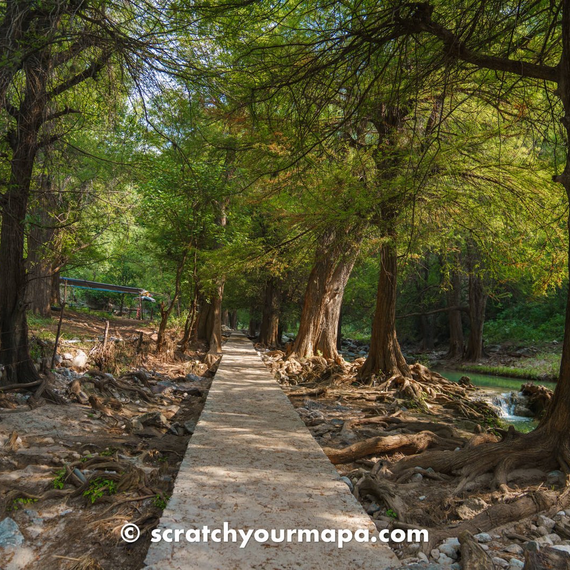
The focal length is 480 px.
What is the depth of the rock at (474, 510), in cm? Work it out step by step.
Endpoints: (458, 516), (482, 499)
Physical size ≈ 25.6 cm
Size in pixels = √((482 − 458)² + (516 − 499)²) = 29 px
Distance from the camera = focal length × physical size / size in pixels = 480 × 25.6 / 29 = 423.7 cm
